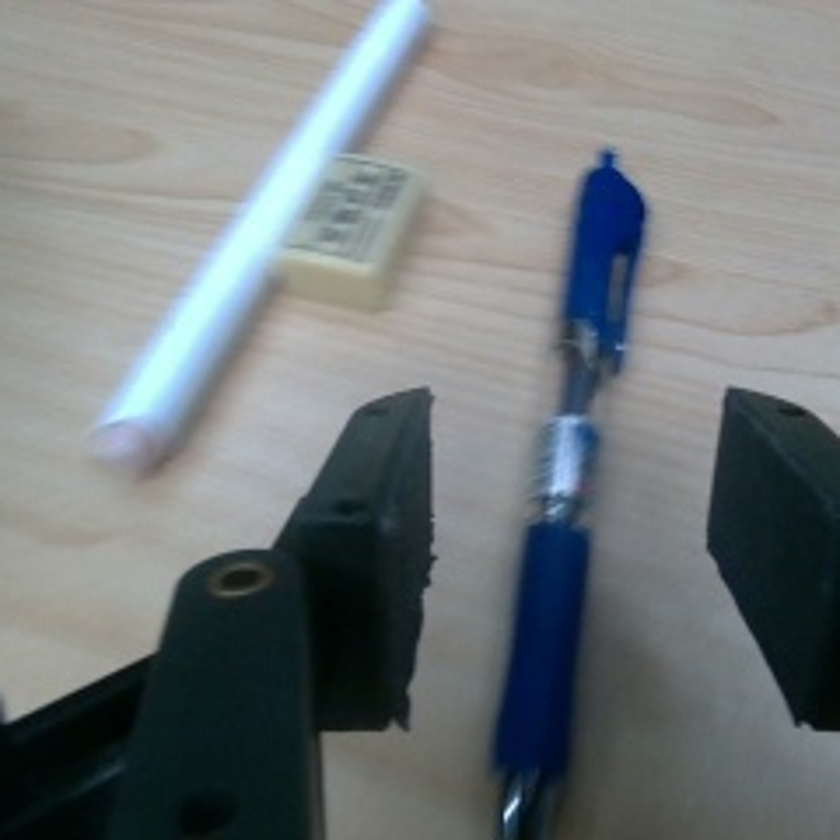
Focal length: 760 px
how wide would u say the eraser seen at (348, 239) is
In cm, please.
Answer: roughly 2.1 centimetres
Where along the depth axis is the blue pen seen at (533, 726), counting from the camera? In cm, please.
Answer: The blue pen seen at (533, 726) sits about 11.3 centimetres away.
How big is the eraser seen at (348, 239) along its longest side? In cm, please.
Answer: Best guess, 3.3 centimetres.
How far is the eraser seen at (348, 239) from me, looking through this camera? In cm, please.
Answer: 15.4 centimetres or so.
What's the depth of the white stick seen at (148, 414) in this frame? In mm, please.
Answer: I'd estimate 136 millimetres.
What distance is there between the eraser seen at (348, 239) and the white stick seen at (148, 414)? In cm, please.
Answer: Around 5.1 centimetres.
